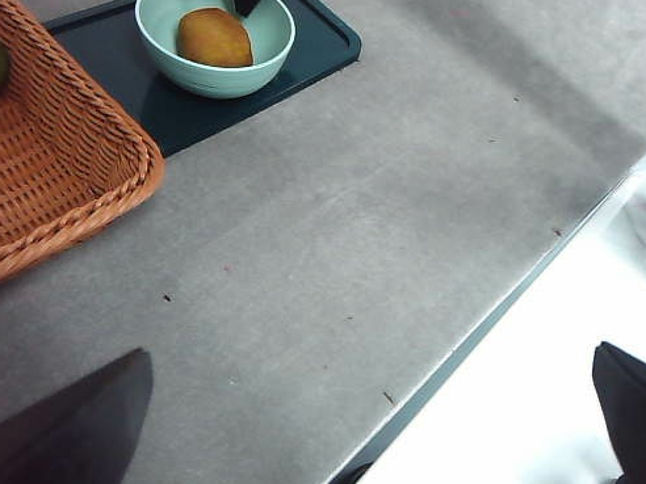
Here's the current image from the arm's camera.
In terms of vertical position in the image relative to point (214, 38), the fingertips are further down.
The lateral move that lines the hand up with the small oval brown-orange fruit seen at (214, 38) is 12.7 cm left.
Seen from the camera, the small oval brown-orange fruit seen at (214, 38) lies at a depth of 47.0 cm.
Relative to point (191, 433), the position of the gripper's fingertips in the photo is higher.
